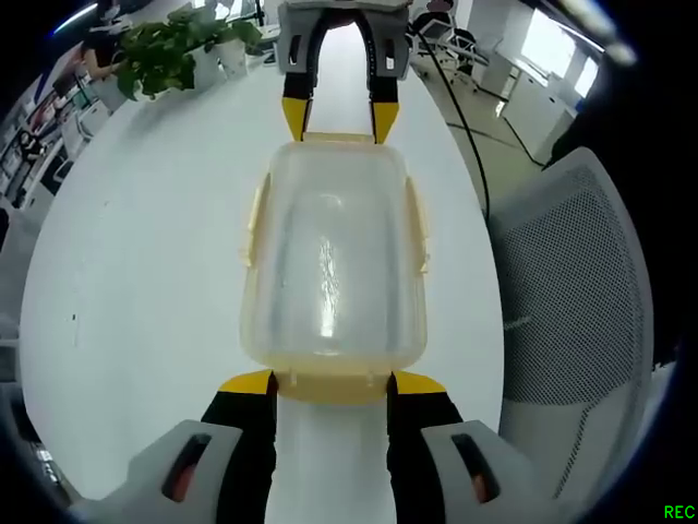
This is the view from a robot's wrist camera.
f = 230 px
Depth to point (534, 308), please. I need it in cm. About 19.7 centimeters
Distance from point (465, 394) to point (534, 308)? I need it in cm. About 13.3 centimeters
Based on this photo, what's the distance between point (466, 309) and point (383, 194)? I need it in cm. About 13.8 centimeters
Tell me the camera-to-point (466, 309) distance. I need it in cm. About 20.1 centimeters
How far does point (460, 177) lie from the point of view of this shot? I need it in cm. About 27.3 centimeters
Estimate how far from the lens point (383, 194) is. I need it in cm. About 21.3 centimeters
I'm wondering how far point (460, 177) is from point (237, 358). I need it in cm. About 33.9 centimeters
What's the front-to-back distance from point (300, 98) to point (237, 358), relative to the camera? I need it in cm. About 2.9 centimeters
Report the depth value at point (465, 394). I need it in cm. About 16.8 centimeters
